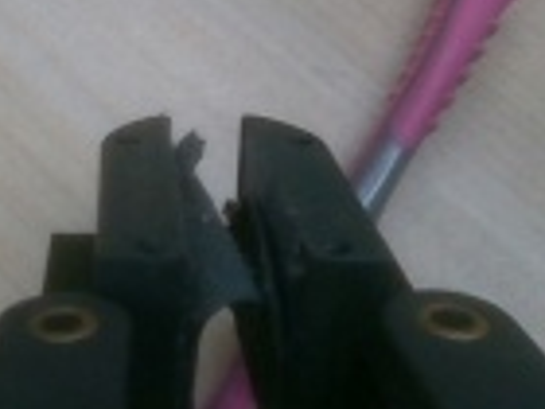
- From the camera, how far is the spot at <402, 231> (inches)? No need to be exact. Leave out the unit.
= 5
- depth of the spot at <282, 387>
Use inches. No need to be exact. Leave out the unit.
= 3
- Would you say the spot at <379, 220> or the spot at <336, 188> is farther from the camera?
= spot at <379, 220>
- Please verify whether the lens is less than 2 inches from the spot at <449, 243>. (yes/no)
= No
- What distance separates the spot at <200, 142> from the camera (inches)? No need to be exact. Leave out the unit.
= 5
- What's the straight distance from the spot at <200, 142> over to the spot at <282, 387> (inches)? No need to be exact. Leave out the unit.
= 2
